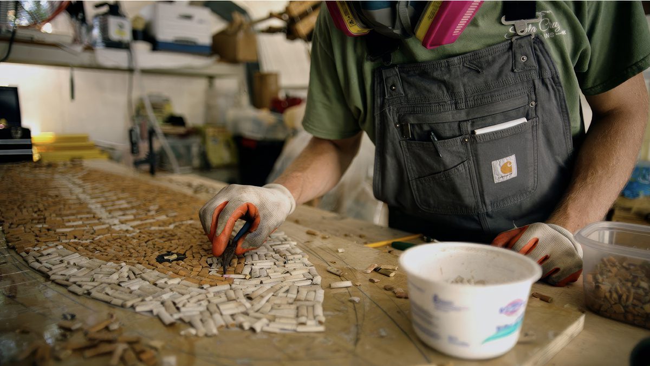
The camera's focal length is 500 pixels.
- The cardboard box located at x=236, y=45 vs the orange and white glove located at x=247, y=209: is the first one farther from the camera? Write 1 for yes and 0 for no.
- 1
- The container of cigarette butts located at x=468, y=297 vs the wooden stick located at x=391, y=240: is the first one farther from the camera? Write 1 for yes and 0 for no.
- 0
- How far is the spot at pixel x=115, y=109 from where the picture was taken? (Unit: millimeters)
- 2295 mm or so.
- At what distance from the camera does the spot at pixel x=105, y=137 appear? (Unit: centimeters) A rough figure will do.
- Estimated at 231 cm.
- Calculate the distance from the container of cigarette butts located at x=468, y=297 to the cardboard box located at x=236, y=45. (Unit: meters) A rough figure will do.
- I get 2.00 m.
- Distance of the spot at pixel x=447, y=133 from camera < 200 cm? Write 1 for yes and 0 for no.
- 1
